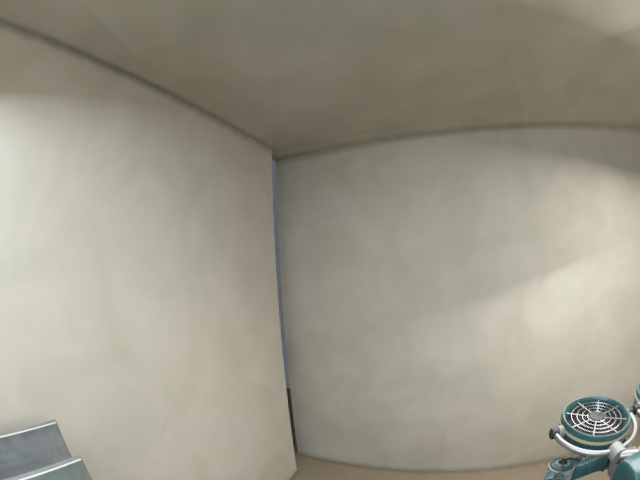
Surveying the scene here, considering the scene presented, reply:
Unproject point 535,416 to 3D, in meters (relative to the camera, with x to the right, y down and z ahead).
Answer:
(1.560, 1.278, 1.268)

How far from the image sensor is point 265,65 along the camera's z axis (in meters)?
0.965

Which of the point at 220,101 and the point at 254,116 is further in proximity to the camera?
the point at 254,116

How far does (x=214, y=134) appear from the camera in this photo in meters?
1.345

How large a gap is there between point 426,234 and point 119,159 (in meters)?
1.704

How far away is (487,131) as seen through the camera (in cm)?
152.5

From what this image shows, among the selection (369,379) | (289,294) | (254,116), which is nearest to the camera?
(254,116)

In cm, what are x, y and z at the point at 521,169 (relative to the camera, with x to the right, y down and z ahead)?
(132.3, -46.3, 143.5)

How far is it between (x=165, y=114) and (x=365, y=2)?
3.117 feet

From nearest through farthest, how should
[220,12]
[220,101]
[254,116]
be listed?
[220,12] → [220,101] → [254,116]

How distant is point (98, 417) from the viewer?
59.9cm

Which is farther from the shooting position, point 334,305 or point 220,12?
point 334,305

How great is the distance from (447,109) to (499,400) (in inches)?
76.28

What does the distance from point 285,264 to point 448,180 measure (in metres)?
1.312

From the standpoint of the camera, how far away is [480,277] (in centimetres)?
153.5

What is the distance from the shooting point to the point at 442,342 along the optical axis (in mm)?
1606

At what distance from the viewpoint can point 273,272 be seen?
71.32 inches

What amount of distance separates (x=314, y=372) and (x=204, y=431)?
104.8 centimetres

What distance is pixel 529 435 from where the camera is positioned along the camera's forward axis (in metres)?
1.259

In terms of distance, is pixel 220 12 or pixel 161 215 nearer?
pixel 220 12

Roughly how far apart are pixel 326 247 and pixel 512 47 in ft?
5.420

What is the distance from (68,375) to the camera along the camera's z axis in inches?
21.57

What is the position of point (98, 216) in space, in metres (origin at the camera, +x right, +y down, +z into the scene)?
(-0.776, -0.082, 0.747)
